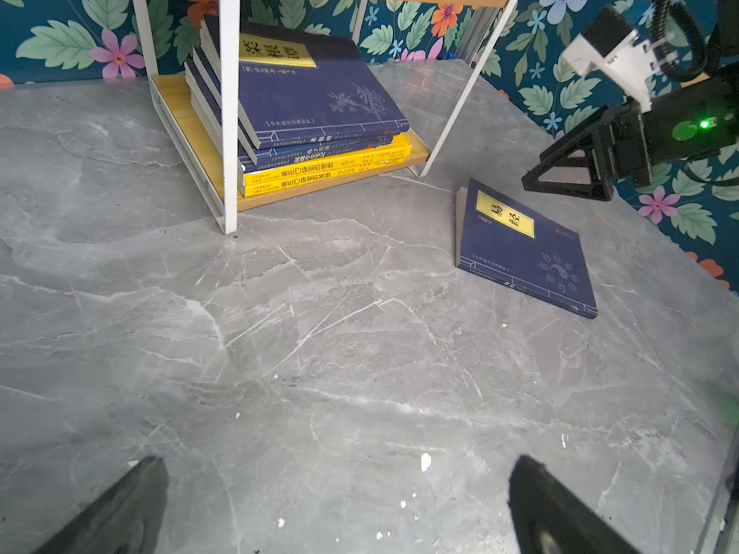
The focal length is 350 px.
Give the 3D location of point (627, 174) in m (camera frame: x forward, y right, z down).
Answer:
(0.345, 0.236, -0.089)

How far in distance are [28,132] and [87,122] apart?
2.08 inches

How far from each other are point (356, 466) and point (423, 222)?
0.935ft

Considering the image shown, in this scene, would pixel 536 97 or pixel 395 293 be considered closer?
pixel 395 293

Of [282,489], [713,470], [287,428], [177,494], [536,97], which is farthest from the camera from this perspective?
[536,97]

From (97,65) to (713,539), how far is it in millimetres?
802

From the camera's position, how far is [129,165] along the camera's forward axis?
342mm

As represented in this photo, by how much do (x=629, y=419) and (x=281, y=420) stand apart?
36.0 cm

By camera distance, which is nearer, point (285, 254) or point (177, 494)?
point (177, 494)

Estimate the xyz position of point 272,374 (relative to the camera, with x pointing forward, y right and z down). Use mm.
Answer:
(281, -81, 75)

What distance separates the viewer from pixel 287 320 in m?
0.31

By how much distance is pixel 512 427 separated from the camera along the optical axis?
1.085ft

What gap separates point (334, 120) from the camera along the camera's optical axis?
339 mm

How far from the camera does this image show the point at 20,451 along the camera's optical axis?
19.9 cm

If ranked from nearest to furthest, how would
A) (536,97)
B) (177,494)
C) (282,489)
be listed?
(177,494)
(282,489)
(536,97)

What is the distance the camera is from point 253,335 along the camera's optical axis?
0.963 feet

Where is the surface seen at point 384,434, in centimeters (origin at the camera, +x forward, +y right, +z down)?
(28.6, 1.1, 12.0)

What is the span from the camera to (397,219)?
1.437ft

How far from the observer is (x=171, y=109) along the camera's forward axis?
354 millimetres

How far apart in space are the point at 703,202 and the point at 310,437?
772 mm

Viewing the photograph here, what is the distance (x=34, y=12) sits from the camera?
34.1 cm

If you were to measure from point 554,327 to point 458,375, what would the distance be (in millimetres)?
159

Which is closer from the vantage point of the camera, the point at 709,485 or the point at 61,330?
the point at 61,330
